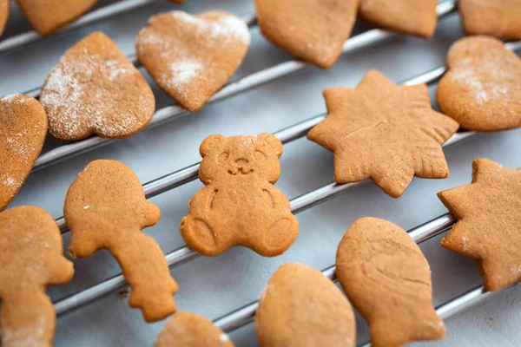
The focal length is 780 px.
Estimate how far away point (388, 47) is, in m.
0.42
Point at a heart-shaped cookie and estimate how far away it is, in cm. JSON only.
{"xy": [96, 93], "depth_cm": 36.6}
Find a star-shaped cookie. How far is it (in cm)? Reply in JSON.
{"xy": [384, 133], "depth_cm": 36.5}
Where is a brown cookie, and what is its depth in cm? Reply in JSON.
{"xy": [121, 233], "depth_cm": 33.0}
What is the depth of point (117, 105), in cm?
36.3
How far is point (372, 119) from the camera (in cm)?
36.9
